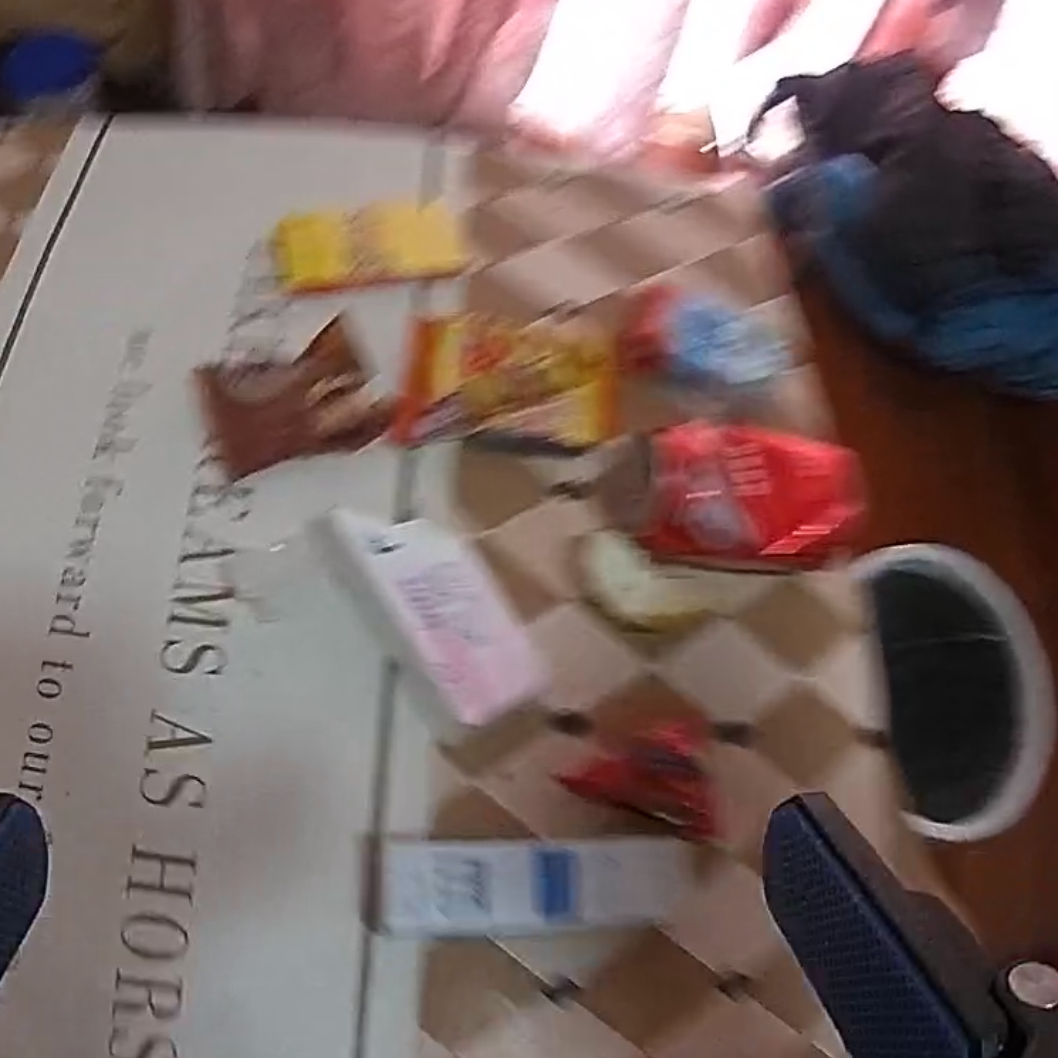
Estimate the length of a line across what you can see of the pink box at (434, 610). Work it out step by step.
Real size ≈ 10.2 cm
Opposite edges: (372, 515), (503, 715)
Size in pixels = √((503 - 372)² + (715 - 515)²) = 239 px
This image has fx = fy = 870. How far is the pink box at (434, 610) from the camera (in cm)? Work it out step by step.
Depth = focal length × real size / size in pixels = 870 × 10.2 / 239 = 37.1 cm
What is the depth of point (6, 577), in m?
0.380
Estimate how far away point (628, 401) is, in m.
0.463
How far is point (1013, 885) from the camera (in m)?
0.787
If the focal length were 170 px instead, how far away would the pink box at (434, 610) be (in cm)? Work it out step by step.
Depth = focal length × real size / size in pixels = 170 × 10.2 / 239 = 7.3 cm
